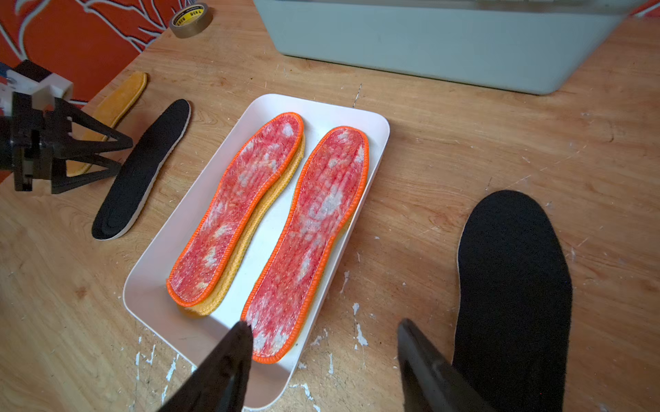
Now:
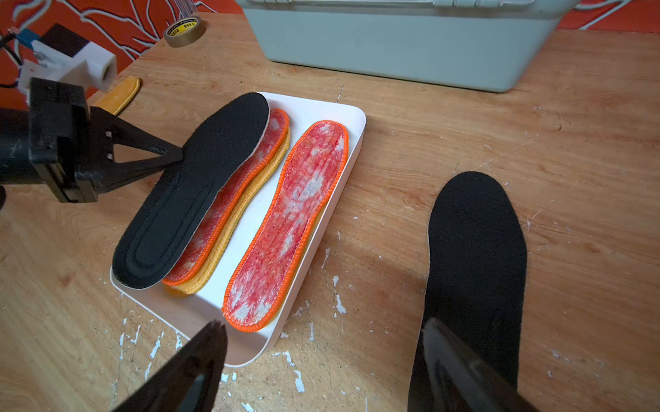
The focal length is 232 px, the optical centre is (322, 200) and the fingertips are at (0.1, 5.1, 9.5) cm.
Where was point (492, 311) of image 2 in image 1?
[532, 355]
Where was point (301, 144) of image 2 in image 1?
[317, 153]
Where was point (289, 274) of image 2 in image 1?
[307, 302]
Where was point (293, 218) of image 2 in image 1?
[310, 239]
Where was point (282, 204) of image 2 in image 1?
[298, 222]
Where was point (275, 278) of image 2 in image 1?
[292, 306]
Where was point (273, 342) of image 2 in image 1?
[291, 377]
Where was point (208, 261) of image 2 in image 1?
[222, 280]
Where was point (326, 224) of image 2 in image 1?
[345, 244]
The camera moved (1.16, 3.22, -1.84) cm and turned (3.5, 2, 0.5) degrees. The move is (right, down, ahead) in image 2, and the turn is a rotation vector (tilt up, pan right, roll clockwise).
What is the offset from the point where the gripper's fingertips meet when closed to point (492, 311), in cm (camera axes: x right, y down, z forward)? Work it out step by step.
Same point in image 1: (532, 355)
Lens distortion: small
Without the rotation = (532, 355) rotated by (-3.5, -2, -0.5) degrees = (528, 369)
Shift in y = 369 - 311 = 58 px
Pixels from centre = 369 - 200 = 169 px
Depth = (focal length × move down - pixels from centre × move ahead) / shift = (232 × 3.22 - 169 × (-1.84)) / 58 = (747.04 - (-310.96)) / 58 = 1058 / 58 = 18.2 cm
Right of the camera ≈ 13.4 cm
Down from the camera ≈ 8.2 cm
Offset = (right, down, depth) - fingertips = (13.4, 8.2, 18.2) - (0.1, 5.1, 9.5) = (13.3, 3.1, 8.7) cm
Between the fingers? no
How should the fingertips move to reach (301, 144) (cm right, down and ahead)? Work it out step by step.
Same point in image 1: (317, 153)
Lens distortion: small
Without the rotation = (317, 153) rotated by (-3.5, -2, -0.5) degrees = (309, 168)
Shift in y = 168 - 144 = 24 px
Pixels from centre = 168 - 200 = -32 px
Depth = (focal length × move down - pixels from centre × move ahead) / shift = (232 × 3.22 - (-32) × (-1.84)) / 24 = (747.04 - 58.88) / 24 = 688.16 / 24 = 28.7 cm
Right of the camera ≈ -2.6 cm
Down from the camera ≈ -6.5 cm
Offset = (right, down, depth) - fingertips = (-2.6, -6.5, 28.7) - (0.1, 5.1, 9.5) = (-2.7, -11.6, 19.2) cm
Between the fingers? no
